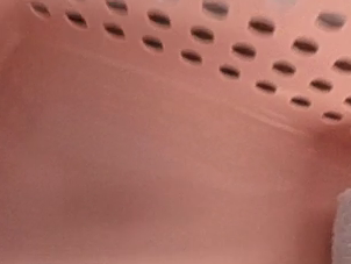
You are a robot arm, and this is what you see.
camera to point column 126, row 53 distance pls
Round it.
Around 6 inches.

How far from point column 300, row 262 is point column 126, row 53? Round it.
About 4 inches, straight-line.

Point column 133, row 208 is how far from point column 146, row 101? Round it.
Around 2 inches.

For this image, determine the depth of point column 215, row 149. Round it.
It's roughly 6 inches from the lens.

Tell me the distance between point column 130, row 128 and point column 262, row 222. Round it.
About 3 inches, straight-line.

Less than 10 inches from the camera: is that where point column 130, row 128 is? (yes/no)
yes

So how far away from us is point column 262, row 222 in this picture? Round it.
It's 6 inches away.

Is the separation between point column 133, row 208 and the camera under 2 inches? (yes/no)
no

